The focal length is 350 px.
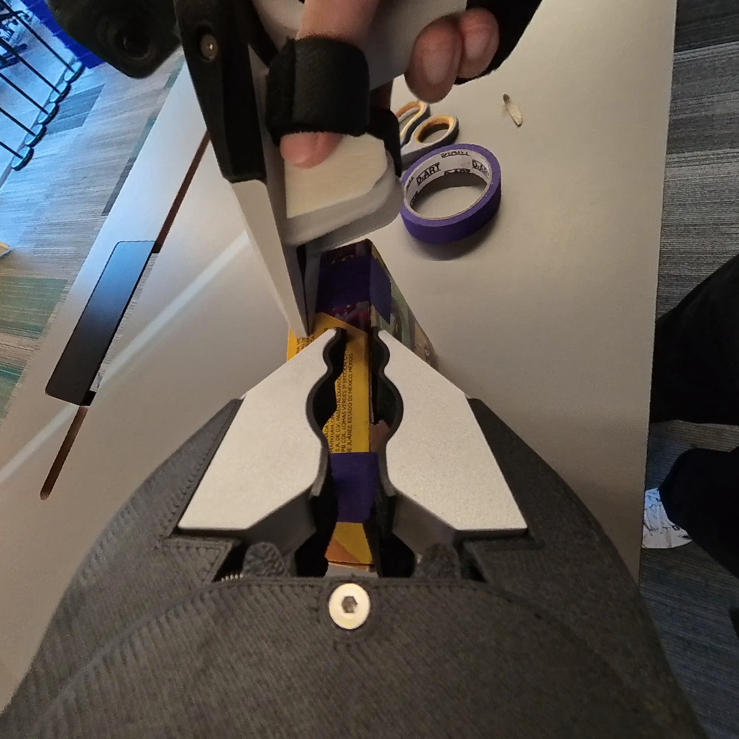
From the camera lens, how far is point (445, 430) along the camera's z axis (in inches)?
3.39

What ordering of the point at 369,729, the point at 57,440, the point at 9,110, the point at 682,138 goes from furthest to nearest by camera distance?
the point at 9,110 > the point at 682,138 > the point at 57,440 > the point at 369,729

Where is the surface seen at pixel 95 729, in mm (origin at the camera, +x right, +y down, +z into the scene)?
(-32, 41, 40)

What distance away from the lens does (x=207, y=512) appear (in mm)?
67

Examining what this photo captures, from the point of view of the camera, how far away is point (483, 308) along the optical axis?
11.92 inches

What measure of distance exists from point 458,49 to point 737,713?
1152 mm

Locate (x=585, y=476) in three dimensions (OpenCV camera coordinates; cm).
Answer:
(14.6, 7.3, 24.1)

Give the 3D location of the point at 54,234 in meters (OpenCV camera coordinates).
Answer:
(-2.144, -0.920, 2.294)

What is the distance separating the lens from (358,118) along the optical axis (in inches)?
4.43

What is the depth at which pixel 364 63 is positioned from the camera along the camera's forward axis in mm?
107

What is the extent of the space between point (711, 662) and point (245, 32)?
1.159 metres

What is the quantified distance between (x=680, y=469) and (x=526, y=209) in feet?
1.542

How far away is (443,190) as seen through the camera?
35.6cm

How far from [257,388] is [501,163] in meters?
0.358

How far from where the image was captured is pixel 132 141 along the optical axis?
2.312 meters

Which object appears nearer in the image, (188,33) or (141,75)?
(188,33)

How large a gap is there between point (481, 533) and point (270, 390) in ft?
0.211

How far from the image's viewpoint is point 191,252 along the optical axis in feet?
1.546

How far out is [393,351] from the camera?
4.57 inches

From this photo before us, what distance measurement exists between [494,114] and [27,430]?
2.344 feet

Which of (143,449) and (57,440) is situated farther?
(57,440)

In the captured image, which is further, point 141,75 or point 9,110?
point 9,110

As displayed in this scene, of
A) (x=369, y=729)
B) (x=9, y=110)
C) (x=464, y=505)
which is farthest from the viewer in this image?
(x=9, y=110)
